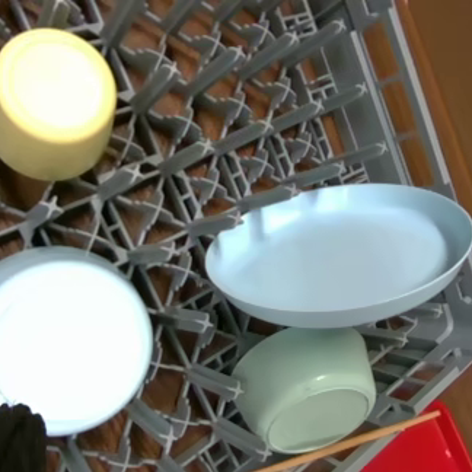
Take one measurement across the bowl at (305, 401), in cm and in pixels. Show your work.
True size ≈ 10.2 cm
Edge pixels: (236, 405), (370, 372)
Size in pixels = √((370 − 236)² + (405 − 372)²) = 138 px
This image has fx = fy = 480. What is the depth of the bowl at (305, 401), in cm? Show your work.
Distance from the camera = focal length × true size ÷ size in pixels = 480 × 10.2 ÷ 138 = 35.5 cm
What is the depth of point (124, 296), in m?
0.282
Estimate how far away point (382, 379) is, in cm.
46.3
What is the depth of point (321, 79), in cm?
47.3
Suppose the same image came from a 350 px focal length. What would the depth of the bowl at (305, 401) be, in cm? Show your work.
Distance from the camera = focal length × true size ÷ size in pixels = 350 × 10.2 ÷ 138 = 25.9 cm
